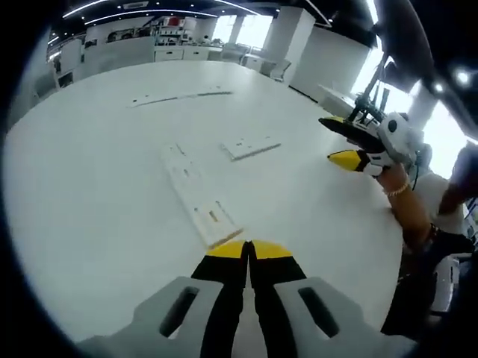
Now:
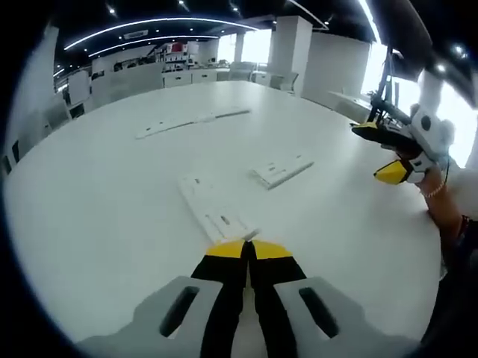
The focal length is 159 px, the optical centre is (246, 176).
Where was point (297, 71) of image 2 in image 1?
[291, 60]
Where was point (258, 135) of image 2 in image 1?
[195, 114]
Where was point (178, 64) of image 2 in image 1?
[171, 38]
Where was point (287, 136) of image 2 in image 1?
[229, 118]
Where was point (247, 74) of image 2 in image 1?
[239, 56]
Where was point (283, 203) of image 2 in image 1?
[173, 195]
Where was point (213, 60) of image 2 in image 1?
[207, 37]
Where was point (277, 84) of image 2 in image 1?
[267, 70]
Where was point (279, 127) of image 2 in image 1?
[228, 107]
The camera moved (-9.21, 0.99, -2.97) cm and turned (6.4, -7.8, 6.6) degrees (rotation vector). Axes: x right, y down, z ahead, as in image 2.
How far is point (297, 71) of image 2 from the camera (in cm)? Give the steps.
In image 1: (291, 60)
Lens distortion: too large to triangulate
Depth by eye ≈ 303.5 cm
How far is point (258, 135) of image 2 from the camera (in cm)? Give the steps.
In image 1: (195, 114)
Lens distortion: too large to triangulate
Depth by eye ≈ 31.9 cm
